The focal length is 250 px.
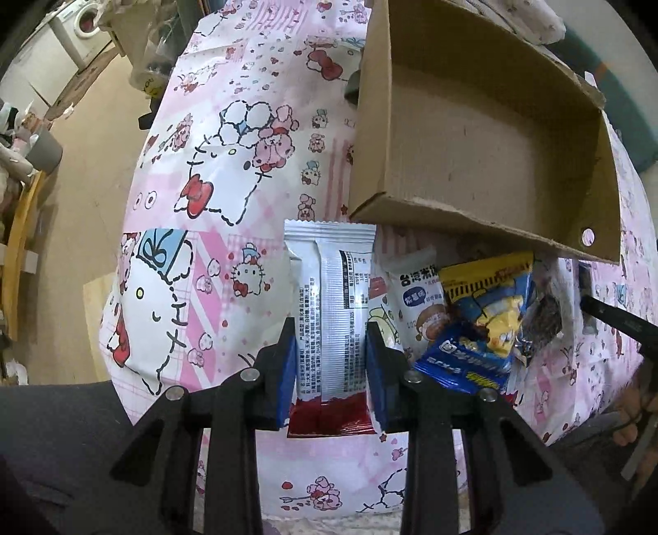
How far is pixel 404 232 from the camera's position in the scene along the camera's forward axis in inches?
7.93

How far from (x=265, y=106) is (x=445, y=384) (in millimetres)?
286

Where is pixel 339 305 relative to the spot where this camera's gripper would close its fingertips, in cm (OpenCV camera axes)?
(0.4, -1.7, -2.3)

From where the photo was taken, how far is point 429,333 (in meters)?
0.170

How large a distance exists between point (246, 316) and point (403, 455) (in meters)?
0.166

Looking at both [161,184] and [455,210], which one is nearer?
[455,210]

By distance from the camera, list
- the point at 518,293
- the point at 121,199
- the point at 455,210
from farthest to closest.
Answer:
the point at 121,199, the point at 518,293, the point at 455,210

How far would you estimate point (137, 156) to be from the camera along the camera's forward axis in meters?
0.705

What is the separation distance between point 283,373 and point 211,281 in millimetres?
121

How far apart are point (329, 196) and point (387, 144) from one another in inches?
3.94

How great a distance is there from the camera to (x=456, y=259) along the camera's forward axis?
20.2 cm

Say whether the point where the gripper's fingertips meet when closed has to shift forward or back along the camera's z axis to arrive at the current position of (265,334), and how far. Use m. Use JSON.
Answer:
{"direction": "forward", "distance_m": 0.042}

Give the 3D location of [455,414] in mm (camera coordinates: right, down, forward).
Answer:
(38, 46, 61)

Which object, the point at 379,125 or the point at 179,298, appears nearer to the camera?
the point at 379,125

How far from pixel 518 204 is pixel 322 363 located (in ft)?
0.821

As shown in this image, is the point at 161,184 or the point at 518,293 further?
the point at 161,184

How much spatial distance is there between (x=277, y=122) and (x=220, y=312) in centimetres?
17.7

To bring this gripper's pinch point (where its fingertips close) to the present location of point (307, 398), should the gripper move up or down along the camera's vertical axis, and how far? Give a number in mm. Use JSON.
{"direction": "down", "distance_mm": 25}

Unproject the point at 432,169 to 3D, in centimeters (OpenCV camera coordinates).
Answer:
(9.0, -8.3, 20.1)

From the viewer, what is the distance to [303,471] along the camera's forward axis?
0.146 metres

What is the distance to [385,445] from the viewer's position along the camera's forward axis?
15.5cm

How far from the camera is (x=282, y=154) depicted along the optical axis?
0.202 m

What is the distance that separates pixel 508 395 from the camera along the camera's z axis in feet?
0.579

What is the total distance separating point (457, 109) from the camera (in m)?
0.202

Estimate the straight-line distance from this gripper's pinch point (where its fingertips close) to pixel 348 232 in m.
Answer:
0.052

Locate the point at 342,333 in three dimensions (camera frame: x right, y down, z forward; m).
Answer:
(0.005, 0.030, 0.106)

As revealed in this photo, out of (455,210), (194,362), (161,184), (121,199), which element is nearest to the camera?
(455,210)
